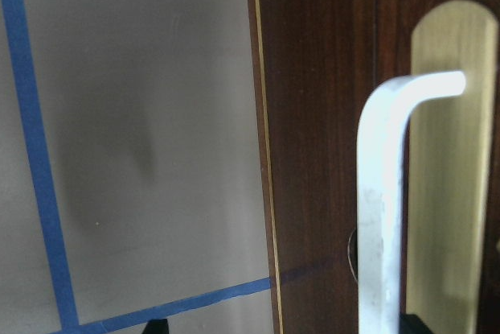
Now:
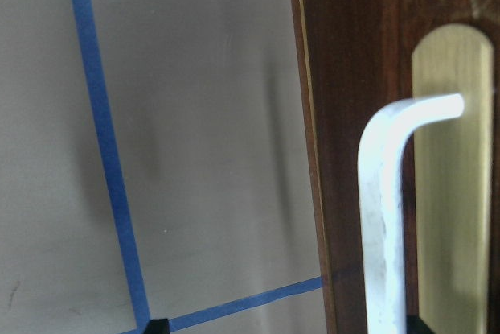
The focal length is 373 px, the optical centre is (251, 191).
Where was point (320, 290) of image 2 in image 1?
[268, 291]
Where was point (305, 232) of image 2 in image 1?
[254, 231]
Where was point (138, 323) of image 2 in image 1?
[63, 324]
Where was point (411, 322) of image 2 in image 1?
on the gripper
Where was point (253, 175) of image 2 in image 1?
[199, 167]
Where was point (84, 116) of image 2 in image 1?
[5, 90]
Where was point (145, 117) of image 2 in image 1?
[78, 96]
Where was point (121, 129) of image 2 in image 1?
[49, 108]
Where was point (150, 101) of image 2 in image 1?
[84, 79]
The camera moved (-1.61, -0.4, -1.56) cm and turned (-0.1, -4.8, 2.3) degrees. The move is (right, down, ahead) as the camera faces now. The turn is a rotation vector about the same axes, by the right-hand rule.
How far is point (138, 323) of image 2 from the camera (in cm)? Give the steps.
Same point in image 1: (63, 324)
Lens distortion: small
With the camera's turn undone = (63, 324) rotated by (0.1, 4.8, -2.3) degrees = (106, 325)
Shift in x = 106 - 138 = -32 px
Pixels from centre = 106 - 251 = -145 px
Depth = (focal length · move right - pixels from centre · move ahead) / shift = (373 · (-1.61) - (-145) · (-1.56)) / (-32) = (-600.53 - 226.2) / (-32) = -826.73 / (-32) = 25.8 cm
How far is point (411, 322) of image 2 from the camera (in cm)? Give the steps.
Same point in image 1: it moves with the camera, so can't triangulate
Estimated depth ≈ 13.5 cm
